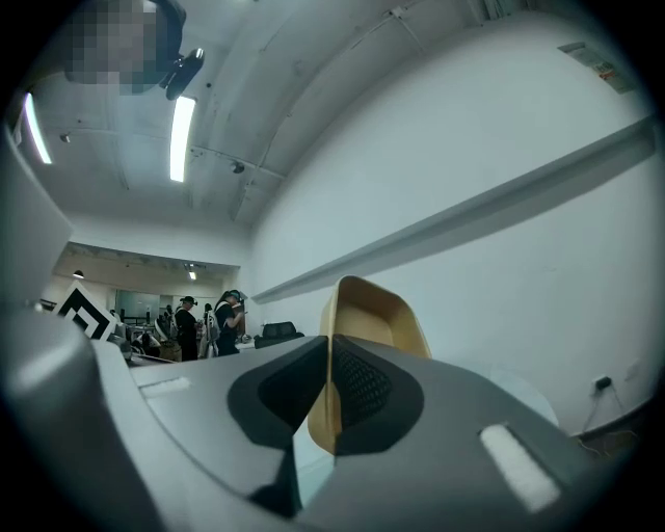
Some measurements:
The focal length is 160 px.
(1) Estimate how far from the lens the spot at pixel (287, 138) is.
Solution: 1535 millimeters
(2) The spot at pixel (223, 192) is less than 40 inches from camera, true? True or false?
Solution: false
